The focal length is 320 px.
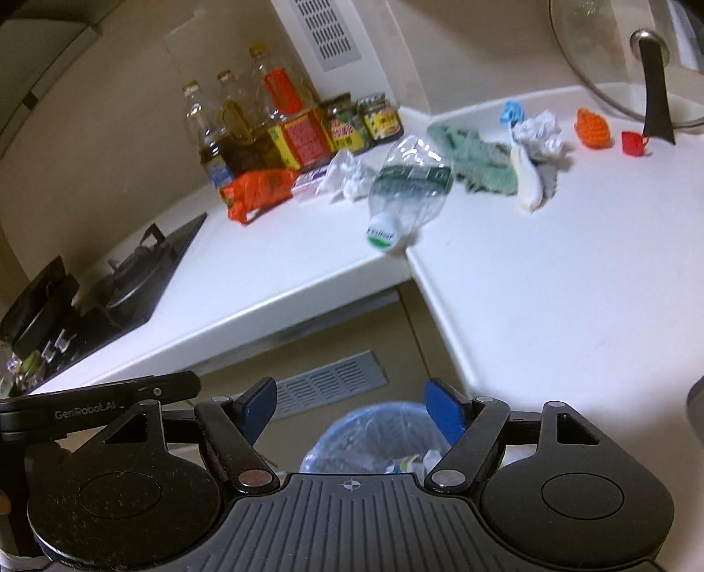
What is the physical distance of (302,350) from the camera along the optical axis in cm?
40.7

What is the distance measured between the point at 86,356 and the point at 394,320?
0.559 m

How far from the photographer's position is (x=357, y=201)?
42.7 centimetres

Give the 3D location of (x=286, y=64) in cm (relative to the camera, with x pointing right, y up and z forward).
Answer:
(-11.9, 44.9, 48.9)

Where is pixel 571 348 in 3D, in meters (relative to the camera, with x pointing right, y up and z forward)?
(0.134, -0.026, 0.165)

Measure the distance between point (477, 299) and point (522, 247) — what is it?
7.0 cm

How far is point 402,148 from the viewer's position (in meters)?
0.413

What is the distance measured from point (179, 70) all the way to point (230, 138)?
0.352 meters

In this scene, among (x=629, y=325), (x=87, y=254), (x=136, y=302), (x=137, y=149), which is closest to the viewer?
(x=629, y=325)

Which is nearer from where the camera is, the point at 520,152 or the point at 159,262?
the point at 520,152

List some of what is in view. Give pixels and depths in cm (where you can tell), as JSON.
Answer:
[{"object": "orange plastic bag", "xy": [260, 189], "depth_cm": 51.2}, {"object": "crushed clear bottle", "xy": [408, 185]}, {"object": "blue bag", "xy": [373, 436], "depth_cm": 48.4}]

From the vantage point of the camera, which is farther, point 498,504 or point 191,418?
point 191,418

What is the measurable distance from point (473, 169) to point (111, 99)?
917 mm

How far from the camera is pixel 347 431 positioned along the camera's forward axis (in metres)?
0.474

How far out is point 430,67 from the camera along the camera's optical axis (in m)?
0.375

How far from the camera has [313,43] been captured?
1.649 ft

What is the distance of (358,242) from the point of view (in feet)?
1.130

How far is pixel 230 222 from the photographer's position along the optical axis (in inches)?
23.82
